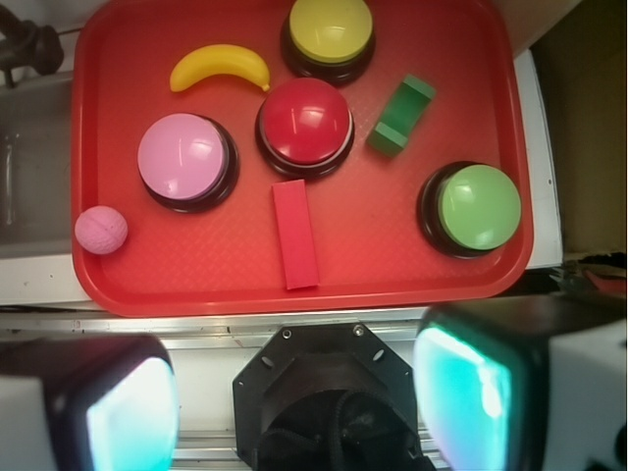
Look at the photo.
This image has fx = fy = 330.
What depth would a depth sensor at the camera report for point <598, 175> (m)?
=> around 0.263 meters
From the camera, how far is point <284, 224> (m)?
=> around 0.269 meters
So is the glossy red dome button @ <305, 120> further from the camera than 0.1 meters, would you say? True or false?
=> true
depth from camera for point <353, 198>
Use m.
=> around 0.288 meters
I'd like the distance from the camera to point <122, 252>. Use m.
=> around 0.280 meters
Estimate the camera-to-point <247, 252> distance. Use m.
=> around 0.283 meters
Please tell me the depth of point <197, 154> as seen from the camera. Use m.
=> around 0.252 meters
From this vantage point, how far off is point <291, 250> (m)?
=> around 0.269 meters
